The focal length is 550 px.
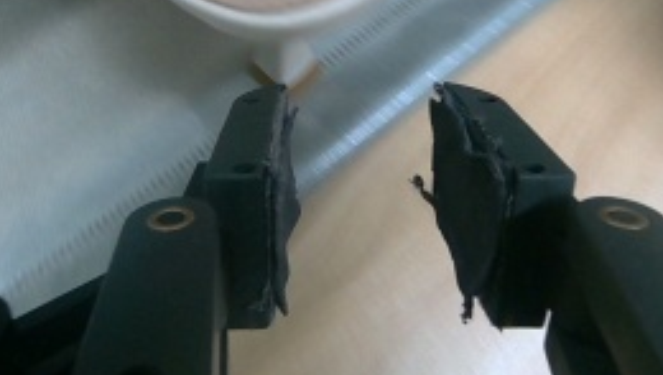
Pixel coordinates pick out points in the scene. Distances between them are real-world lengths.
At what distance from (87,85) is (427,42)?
4.04 inches

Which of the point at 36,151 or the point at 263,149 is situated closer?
the point at 263,149

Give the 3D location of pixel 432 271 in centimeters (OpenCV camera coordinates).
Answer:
(2.8, 2.3, 15.7)

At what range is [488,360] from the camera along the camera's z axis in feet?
0.505

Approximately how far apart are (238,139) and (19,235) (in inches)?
3.59

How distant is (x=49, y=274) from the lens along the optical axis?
0.481 feet

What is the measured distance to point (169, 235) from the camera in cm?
7.4

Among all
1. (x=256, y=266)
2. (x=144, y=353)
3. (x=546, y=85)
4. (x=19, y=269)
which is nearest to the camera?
(x=144, y=353)

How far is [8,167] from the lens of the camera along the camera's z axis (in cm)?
15.2

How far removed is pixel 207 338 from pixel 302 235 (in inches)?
3.85

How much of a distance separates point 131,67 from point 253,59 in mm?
36

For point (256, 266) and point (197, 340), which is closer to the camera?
point (197, 340)

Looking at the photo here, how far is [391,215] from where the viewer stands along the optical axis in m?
0.159

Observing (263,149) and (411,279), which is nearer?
(263,149)

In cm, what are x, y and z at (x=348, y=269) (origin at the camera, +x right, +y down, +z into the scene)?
(0.4, 2.2, 15.5)

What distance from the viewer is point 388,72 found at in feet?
0.542

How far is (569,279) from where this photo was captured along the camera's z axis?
0.261 ft

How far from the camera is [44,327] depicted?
69 millimetres

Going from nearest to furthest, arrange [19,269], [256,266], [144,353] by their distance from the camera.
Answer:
[144,353] → [256,266] → [19,269]

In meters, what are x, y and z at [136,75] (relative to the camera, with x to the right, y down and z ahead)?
(-0.058, -0.033, 0.160)

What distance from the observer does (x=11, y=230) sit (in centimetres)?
14.8

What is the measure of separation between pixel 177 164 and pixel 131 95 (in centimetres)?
2.5
